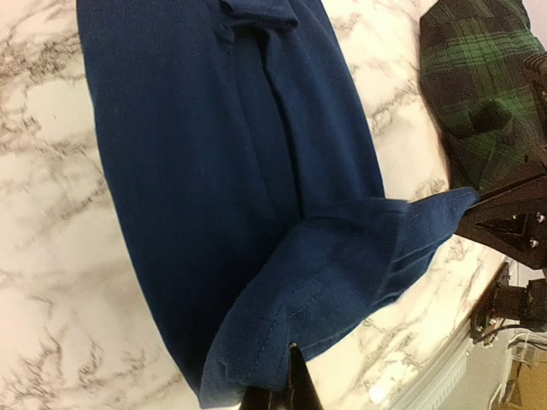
Prompt: depth from camera for the point at 379,368
No need to be exact.
Response: About 256 millimetres

Prompt: depth from camera for the point at 39,157
No need to be exact.
Response: About 127 millimetres

Prompt: depth from camera for the point at 341,87
No need to be exact.
Response: About 221 millimetres

Prompt: depth from camera for the point at 130,209
No need to be exact.
Response: About 151 millimetres

Prompt: depth from camera for the point at 68,315
No need to be exact.
Response: About 132 millimetres

